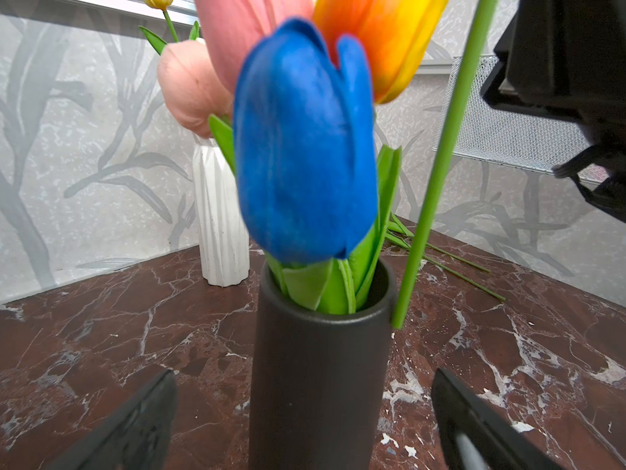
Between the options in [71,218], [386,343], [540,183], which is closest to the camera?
[386,343]

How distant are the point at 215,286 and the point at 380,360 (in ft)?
1.251

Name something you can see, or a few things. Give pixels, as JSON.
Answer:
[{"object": "black vase", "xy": [320, 366]}]

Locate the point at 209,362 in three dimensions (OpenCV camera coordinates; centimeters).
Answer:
(-13.0, 14.9, 32.7)

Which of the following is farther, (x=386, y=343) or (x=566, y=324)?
(x=566, y=324)

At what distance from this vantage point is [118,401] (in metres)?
0.276

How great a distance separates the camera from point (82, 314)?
0.369 meters

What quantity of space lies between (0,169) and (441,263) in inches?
30.24

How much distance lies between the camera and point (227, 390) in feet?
0.979

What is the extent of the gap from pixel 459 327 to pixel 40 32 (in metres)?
0.718

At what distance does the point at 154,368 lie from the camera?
311 millimetres

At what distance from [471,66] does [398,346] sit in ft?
1.200

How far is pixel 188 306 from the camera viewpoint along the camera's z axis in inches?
15.91

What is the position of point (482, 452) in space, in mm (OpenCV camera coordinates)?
(44, 53, 70)

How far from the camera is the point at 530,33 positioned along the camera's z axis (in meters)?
0.098

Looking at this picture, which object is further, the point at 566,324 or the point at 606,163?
the point at 566,324

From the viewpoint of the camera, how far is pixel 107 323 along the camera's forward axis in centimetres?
36.1

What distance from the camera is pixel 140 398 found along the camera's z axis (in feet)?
0.248
